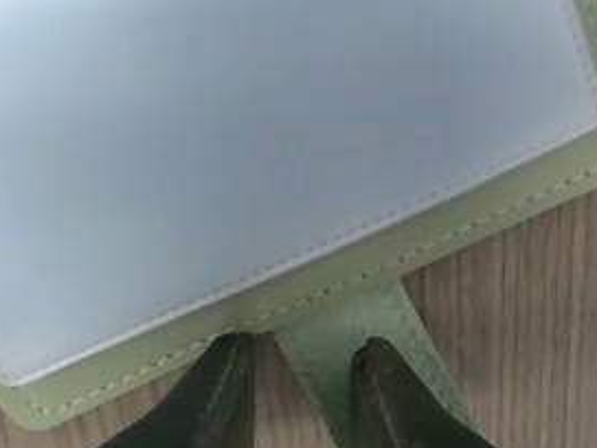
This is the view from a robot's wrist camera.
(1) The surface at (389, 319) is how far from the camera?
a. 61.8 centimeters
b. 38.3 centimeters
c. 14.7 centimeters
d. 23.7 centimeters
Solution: c
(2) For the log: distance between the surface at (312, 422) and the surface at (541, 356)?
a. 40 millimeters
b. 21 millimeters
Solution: a
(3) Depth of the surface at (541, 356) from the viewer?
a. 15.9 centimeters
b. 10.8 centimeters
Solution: a
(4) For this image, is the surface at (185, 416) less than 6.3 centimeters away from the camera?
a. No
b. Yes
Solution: a
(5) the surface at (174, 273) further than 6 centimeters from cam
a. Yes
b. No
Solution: a
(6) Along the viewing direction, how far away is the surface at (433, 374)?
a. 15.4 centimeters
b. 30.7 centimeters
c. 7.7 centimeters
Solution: a
